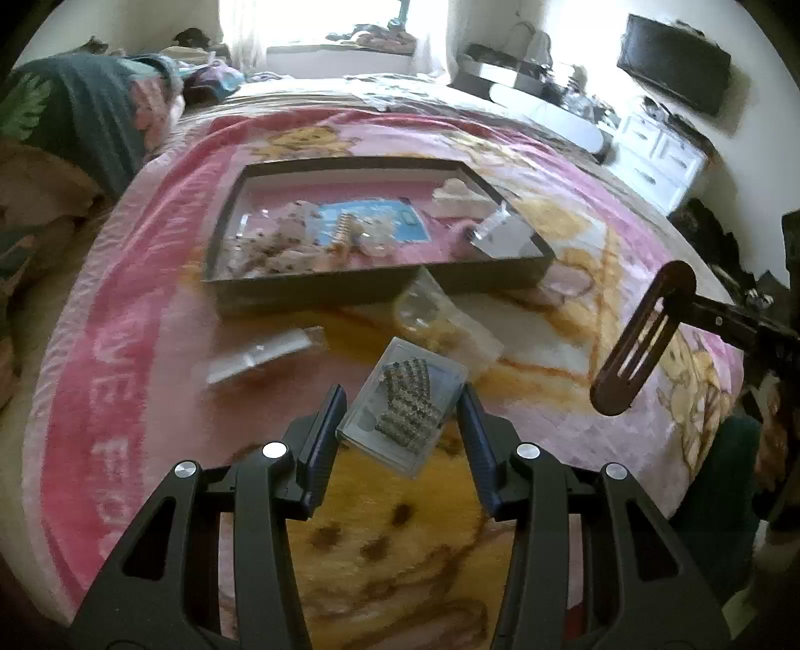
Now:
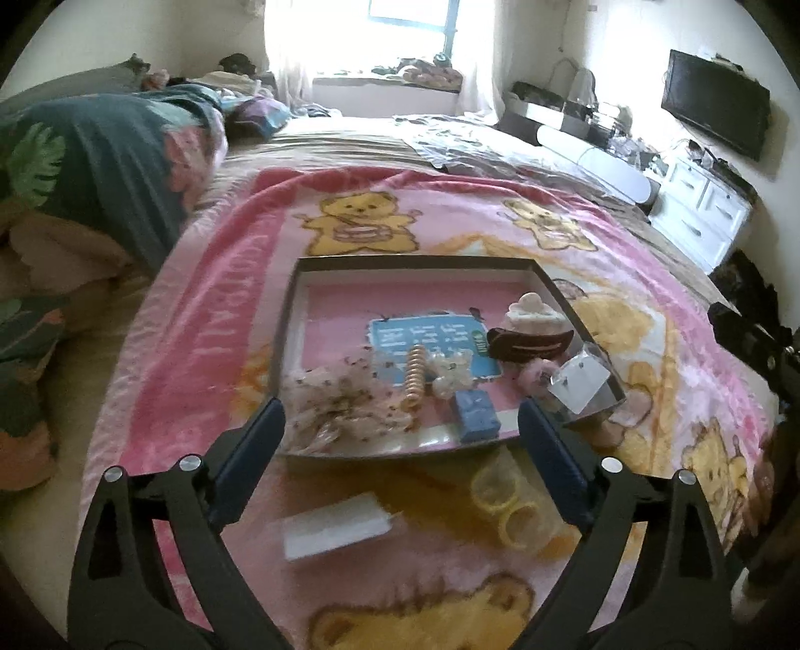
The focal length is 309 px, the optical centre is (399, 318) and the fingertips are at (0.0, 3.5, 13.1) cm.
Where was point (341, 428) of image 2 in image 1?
[270, 264]
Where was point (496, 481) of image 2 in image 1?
[416, 300]
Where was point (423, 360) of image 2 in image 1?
[351, 222]
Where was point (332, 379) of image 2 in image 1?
[265, 233]
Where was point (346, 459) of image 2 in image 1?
[269, 279]
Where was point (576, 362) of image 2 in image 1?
[498, 219]
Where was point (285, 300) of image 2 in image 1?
[231, 194]
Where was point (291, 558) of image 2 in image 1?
[213, 381]
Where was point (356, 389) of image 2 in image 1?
[286, 238]
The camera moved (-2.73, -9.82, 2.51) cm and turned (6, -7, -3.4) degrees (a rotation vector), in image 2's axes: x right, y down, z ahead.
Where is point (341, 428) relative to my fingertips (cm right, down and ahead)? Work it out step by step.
In image 1: (270, 264)
Lens distortion: too large to triangulate
Estimated depth ~ 20.3 cm
Right of the camera ~ -4.0 cm
Down from the camera ~ 7.6 cm
From the fingertips = (right, down, depth) - fingertips = (-4.0, 7.6, 20.3) - (0.0, 3.5, 13.1) = (-4.0, 4.1, 7.2) cm
If I closed now, would that point be between the fingertips? no
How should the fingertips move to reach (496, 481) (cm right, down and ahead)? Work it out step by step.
In image 1: (416, 300)
Lens distortion: too large to triangulate
Estimated depth ~ 18.3 cm
Right of the camera ~ 6.6 cm
Down from the camera ~ 11.1 cm
From the fingertips = (right, down, depth) - fingertips = (6.6, 11.1, 18.3) - (0.0, 3.5, 13.1) = (6.6, 7.6, 5.2) cm
If I closed now, would that point be between the fingertips? no
